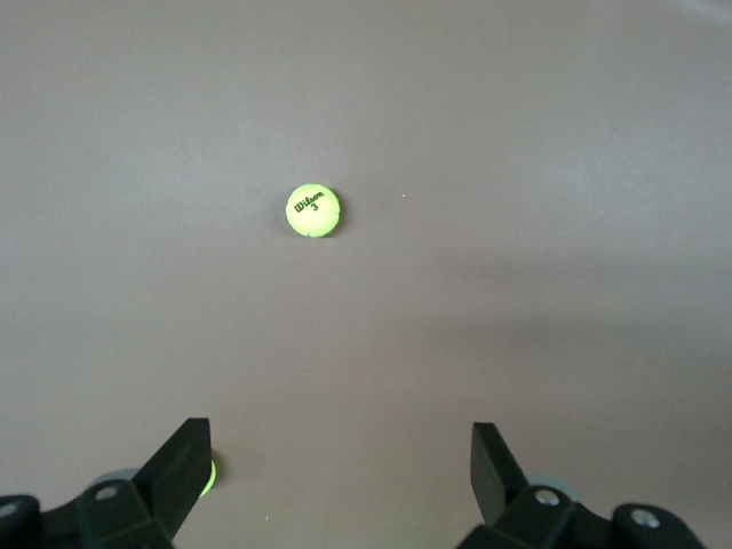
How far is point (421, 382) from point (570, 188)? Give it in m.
0.341
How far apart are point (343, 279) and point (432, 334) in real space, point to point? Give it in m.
0.149
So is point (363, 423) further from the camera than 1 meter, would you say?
No.
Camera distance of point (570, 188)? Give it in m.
0.602
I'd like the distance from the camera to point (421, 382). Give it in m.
0.645
